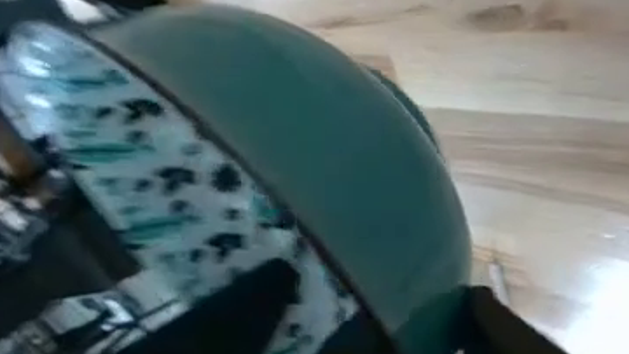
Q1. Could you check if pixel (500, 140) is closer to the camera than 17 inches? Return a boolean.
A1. true

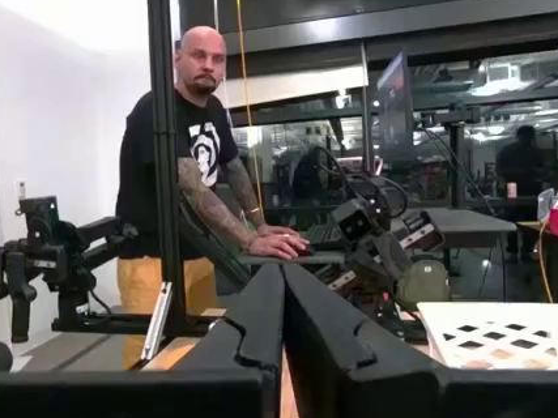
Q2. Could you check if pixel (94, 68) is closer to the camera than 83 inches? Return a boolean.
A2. false

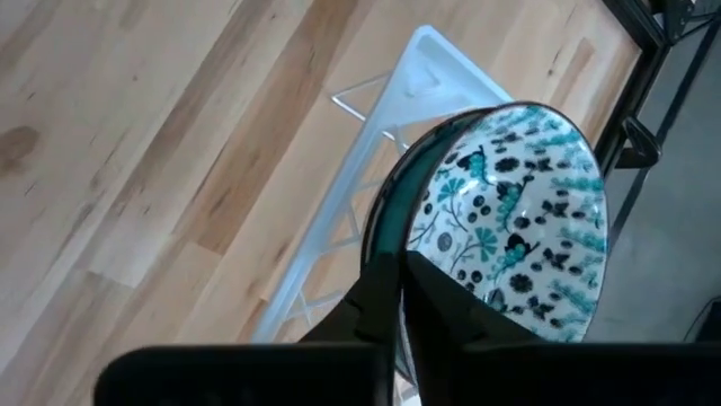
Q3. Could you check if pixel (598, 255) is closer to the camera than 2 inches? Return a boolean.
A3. false

